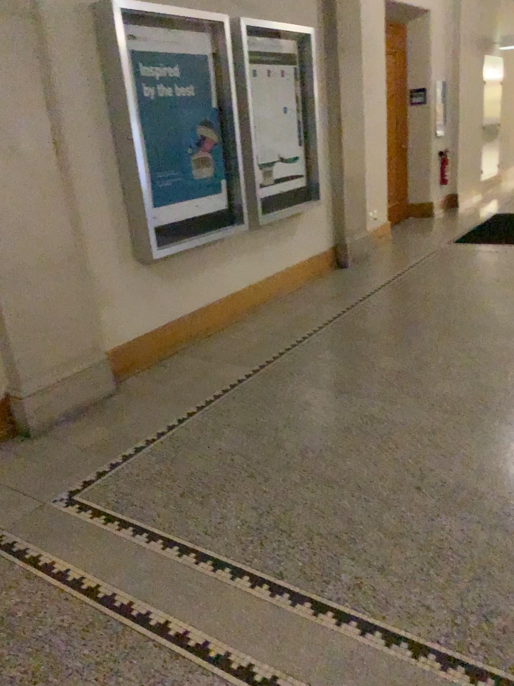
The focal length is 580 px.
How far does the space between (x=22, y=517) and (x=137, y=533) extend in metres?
0.55

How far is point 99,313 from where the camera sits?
3584 millimetres

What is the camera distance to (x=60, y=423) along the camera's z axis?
323cm

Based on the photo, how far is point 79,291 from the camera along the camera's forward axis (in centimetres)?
336

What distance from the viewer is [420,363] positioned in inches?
140

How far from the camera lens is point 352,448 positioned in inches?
108

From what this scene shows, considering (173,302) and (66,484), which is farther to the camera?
(173,302)

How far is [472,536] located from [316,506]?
1.95ft

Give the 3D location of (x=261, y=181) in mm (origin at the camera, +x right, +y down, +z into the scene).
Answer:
(36, -1328, 4776)

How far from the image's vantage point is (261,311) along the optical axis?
4.90 meters

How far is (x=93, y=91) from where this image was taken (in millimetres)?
3383

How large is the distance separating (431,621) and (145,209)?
2829 mm

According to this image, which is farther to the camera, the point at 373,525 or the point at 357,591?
the point at 373,525

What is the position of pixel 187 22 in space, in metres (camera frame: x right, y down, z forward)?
(-0.46, -2.12, 3.81)

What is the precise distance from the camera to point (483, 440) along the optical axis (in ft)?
8.83

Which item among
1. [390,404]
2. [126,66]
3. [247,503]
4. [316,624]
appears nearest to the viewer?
[316,624]

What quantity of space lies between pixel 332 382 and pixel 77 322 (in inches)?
60.1

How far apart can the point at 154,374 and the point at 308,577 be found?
209 cm

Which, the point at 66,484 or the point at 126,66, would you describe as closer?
the point at 66,484

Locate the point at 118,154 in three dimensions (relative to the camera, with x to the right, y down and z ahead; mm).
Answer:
(-844, -1149, 3527)

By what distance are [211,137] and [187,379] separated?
1801mm

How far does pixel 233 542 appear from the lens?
2186 mm

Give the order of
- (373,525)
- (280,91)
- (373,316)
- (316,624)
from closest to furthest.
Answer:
(316,624) < (373,525) < (373,316) < (280,91)
